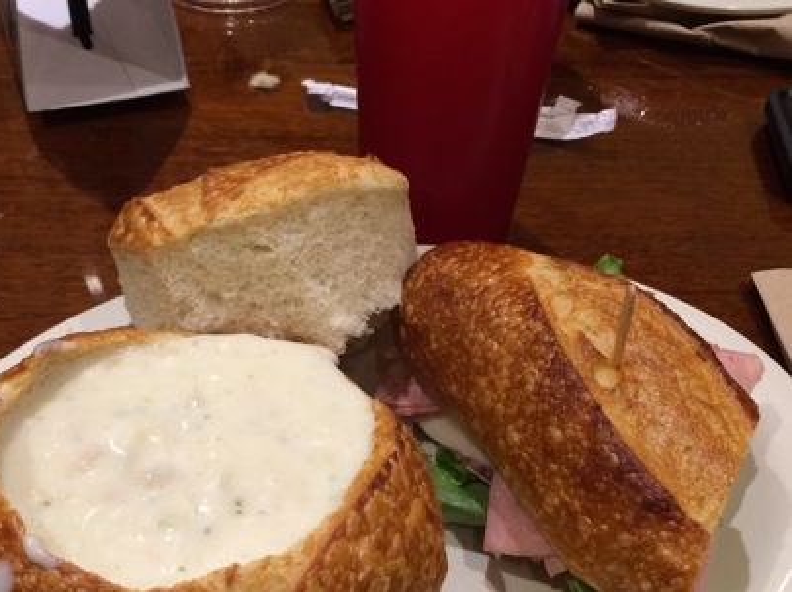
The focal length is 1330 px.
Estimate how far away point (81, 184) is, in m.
0.525
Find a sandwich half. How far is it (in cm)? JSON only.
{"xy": [585, 419], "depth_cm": 36.0}
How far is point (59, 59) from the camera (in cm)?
57.1
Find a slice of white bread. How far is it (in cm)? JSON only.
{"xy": [268, 251], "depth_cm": 38.2}
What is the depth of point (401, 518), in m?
0.334
